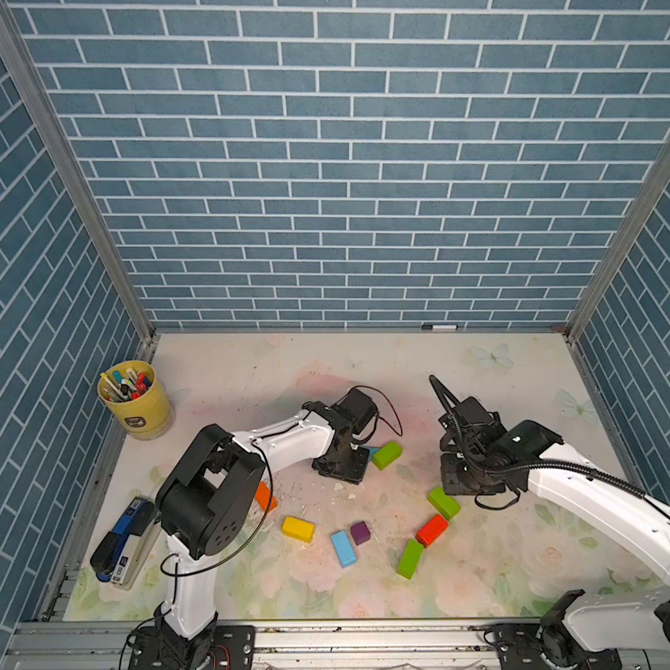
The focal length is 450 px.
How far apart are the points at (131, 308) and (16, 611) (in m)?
0.714
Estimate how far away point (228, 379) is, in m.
1.125
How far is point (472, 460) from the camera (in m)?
0.613
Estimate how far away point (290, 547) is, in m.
0.866
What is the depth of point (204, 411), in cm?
107.0
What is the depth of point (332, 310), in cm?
122.4
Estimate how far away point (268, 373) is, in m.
1.143
